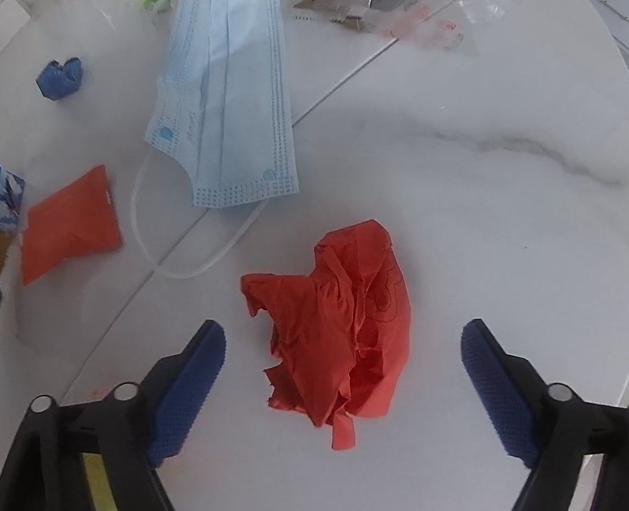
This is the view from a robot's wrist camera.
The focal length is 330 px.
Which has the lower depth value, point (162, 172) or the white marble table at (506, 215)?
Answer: white marble table at (506, 215)
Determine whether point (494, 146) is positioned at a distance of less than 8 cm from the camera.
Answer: no
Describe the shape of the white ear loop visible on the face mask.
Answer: A thin, curved U shape
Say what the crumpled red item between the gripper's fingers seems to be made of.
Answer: It seems to be made of thin, paper-like material.
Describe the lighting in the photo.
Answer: The lighting is soft and fairly even, with only faint shadows.
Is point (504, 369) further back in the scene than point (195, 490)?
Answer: no
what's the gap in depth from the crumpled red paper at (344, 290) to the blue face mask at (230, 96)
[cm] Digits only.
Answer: 6.0
